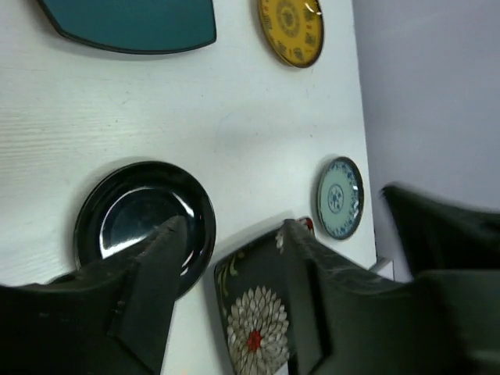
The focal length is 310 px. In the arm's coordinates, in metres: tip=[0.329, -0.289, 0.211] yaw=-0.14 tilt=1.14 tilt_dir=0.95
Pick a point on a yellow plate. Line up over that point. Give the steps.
Yellow plate: pixel (292, 23)
Where the gripper would land: (102, 216)
Offset right in the image ≈ 0.268 m
Offset up in the image ≈ 0.291 m
Image right, in the arm's axes = (cos(yaw), sin(yaw)) = (cos(-0.14), sin(-0.14)) = (0.990, -0.140)
Image up, in the arm's axes = (-sin(yaw), cos(yaw)) = (0.140, 0.990)
Move = offset right * image right + offset up * image up = 0.268 * (0.990, -0.140) + 0.291 * (0.140, 0.990) = (0.306, 0.251) m
Goal = tip + move = (0.329, -0.289) + (0.306, 0.251) = (0.635, -0.038) m
Length of the move = sqrt(0.306^2 + 0.251^2) = 0.396 m
Lined up before moving (within 0.02 m)? 0.396 >= 0.02, so no
